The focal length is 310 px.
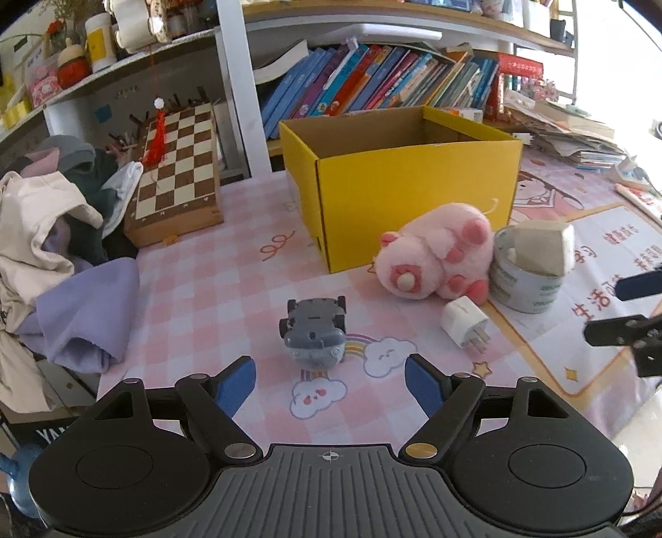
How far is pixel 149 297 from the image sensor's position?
1.017 feet

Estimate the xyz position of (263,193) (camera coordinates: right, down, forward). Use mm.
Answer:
(-111, -148, 475)

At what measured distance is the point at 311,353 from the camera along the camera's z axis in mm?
192

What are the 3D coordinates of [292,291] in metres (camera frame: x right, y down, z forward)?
(-0.038, 0.006, 0.296)

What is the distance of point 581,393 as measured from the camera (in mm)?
174

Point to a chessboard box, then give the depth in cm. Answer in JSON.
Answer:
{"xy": [178, 170], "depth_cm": 40.3}

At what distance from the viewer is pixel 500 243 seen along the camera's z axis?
255mm

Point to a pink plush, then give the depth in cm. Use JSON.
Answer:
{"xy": [439, 259], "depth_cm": 23.8}

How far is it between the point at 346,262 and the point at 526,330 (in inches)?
7.22

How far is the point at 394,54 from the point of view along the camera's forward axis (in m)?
0.529

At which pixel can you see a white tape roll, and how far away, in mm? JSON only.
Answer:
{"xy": [526, 282], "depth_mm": 227}

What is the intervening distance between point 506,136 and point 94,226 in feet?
1.671

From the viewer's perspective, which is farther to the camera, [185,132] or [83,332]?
[185,132]

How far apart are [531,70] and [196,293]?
3.429 feet

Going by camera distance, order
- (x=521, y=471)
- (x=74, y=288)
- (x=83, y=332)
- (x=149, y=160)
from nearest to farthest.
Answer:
(x=521, y=471) → (x=83, y=332) → (x=74, y=288) → (x=149, y=160)

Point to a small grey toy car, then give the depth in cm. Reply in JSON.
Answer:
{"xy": [315, 333], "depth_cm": 19.3}

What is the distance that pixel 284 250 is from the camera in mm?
350

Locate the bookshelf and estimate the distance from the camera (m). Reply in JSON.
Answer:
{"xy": [372, 91], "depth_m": 0.576}

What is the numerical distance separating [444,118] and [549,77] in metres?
0.702

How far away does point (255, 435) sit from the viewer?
0.190 meters

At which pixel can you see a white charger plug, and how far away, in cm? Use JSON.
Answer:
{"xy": [466, 325], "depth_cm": 21.4}

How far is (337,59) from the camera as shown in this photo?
20.21 inches

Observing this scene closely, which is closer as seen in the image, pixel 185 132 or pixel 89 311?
pixel 89 311
